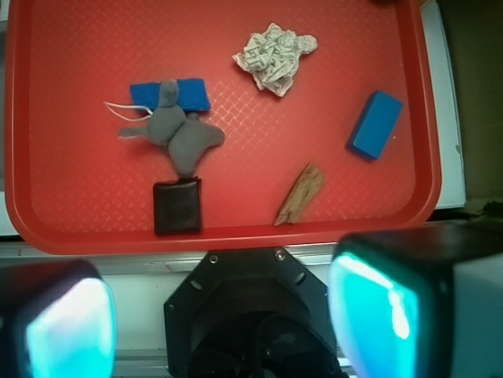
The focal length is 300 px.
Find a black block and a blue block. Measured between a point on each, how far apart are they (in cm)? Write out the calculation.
Black block: at (176, 207), depth ~ 26.2 cm
Blue block: at (375, 124), depth ~ 27.5 cm
Offset in the image plane ~ 19.7 cm
Depth offset = 27.5 - 26.2 = 1.3 cm
Total distance = sqrt(offset in the image plane**2 + depth offset**2) = sqrt(19.7**2 + 1.3**2) = 19.7 cm
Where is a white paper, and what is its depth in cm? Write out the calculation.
Pixel: (274, 56)
Edges: (255, 81), (289, 30)
Apparent span = sqrt((289 - 255)**2 + (81 - 30)**2) = 61 px
True span ~ 5.6 cm
Distance from the camera = focal length * true span / apparent span = 300 * 5.6 / 61 = 27.5 cm
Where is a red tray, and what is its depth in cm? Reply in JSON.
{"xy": [11, 131], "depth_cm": 26.7}
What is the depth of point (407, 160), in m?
0.284
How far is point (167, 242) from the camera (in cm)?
25.8
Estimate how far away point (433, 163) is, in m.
0.269
